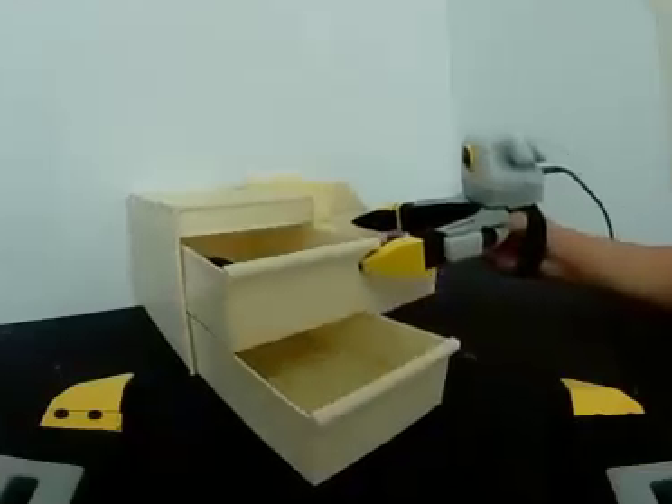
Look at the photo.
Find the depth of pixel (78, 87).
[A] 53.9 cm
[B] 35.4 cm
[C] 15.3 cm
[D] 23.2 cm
B
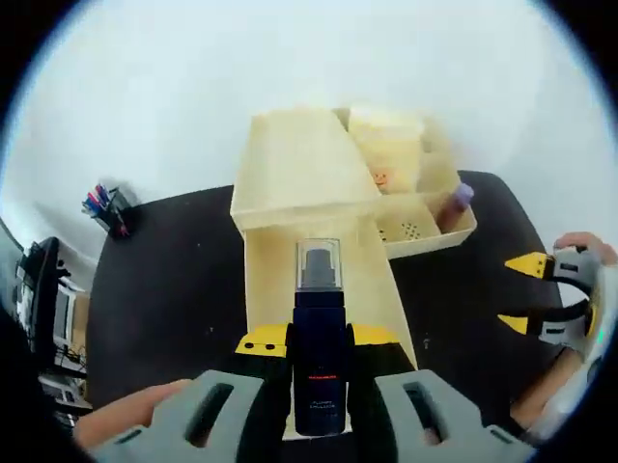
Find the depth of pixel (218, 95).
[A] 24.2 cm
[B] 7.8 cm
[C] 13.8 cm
A
